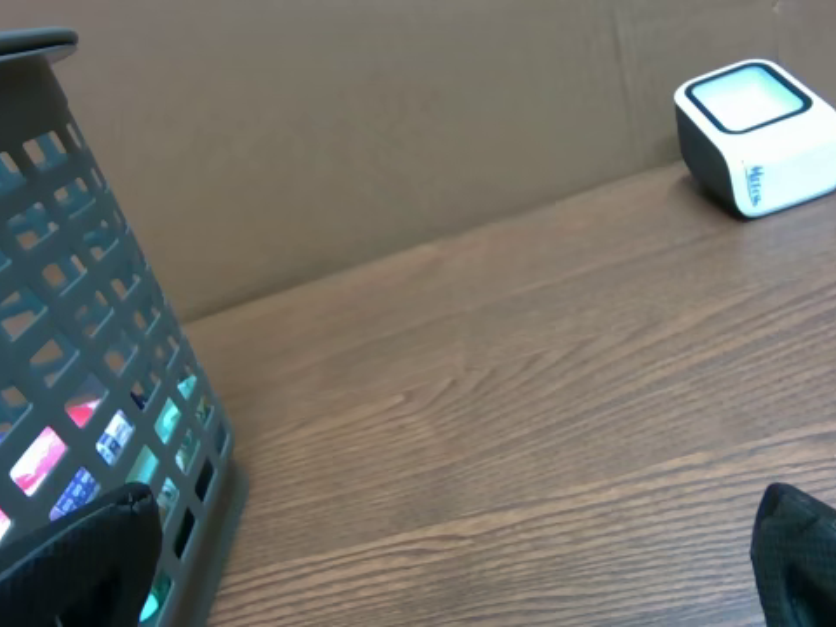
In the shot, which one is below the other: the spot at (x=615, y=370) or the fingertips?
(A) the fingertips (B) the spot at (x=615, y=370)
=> A
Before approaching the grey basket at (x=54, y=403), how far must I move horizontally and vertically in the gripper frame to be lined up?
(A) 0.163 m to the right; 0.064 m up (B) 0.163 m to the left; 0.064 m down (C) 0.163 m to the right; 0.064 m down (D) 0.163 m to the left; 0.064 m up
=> B
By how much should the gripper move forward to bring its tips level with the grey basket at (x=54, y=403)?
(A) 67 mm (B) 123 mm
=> B
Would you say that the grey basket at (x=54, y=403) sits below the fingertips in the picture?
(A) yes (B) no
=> B
